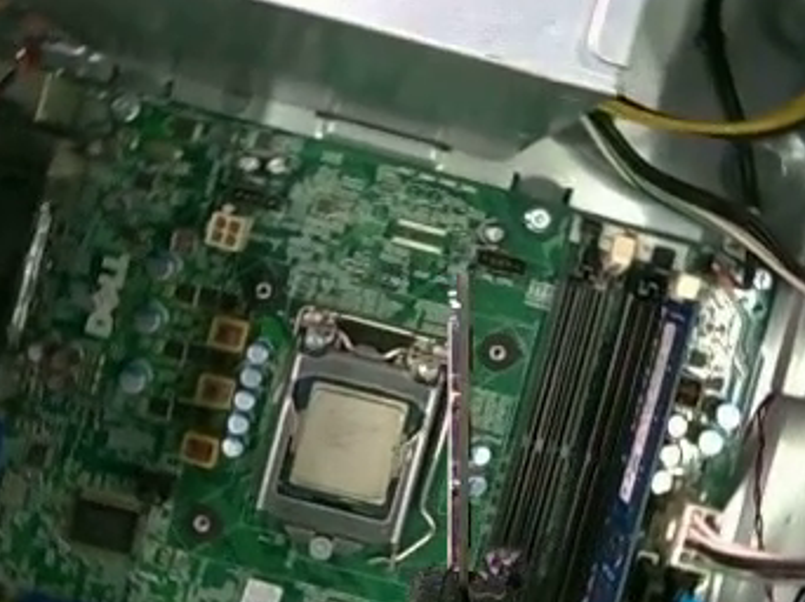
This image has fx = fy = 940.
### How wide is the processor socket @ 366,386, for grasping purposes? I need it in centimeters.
About 4.7 cm.

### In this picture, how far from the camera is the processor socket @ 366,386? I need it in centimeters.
That's 28.5 cm.

